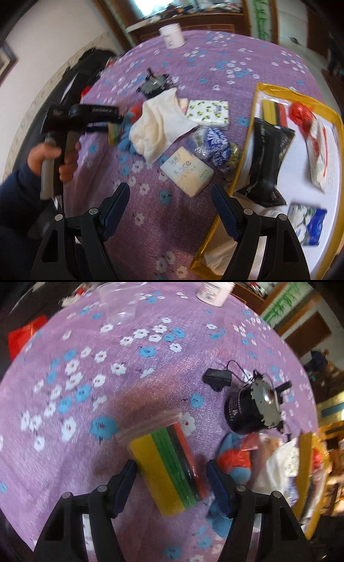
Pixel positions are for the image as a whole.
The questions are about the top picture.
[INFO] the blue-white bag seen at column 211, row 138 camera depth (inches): 7.1
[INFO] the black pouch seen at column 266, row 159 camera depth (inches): 5.0
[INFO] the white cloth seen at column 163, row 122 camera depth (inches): 8.8
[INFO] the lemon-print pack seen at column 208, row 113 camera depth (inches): 8.2
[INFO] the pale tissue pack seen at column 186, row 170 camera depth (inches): 7.1
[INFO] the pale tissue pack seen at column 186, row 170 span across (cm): 6.7
